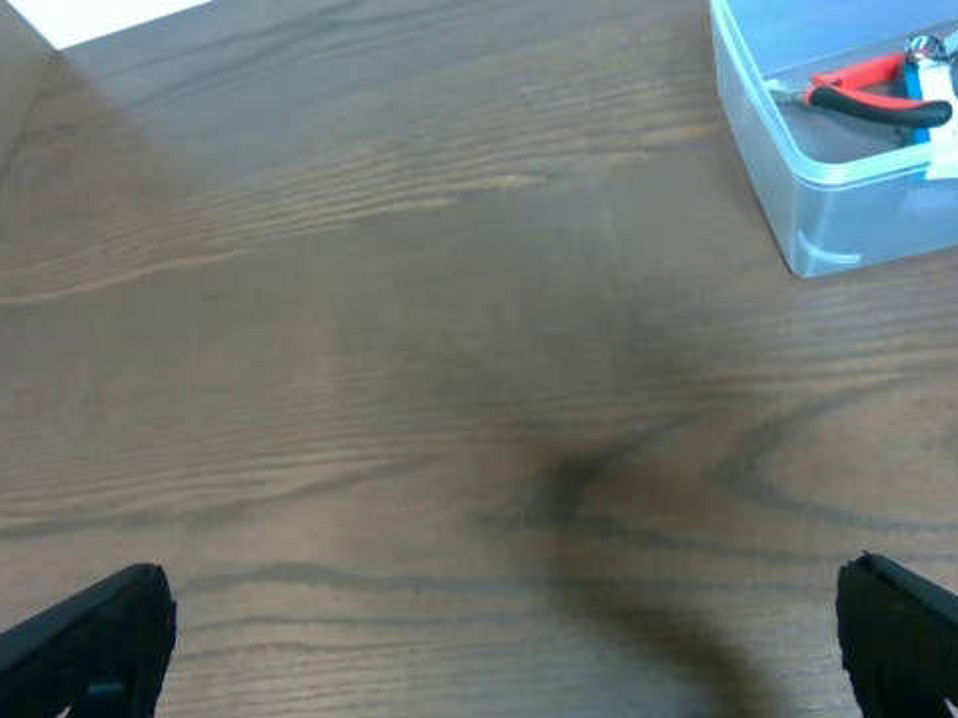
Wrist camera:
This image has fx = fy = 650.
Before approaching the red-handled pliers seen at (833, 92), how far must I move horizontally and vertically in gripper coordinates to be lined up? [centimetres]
17.9 cm to the right, 4.7 cm up

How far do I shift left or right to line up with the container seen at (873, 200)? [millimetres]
153 mm to the right

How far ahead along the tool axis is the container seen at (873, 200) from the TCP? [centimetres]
approx. 21.5 cm

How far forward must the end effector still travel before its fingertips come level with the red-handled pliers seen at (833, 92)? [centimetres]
approx. 33.6 cm

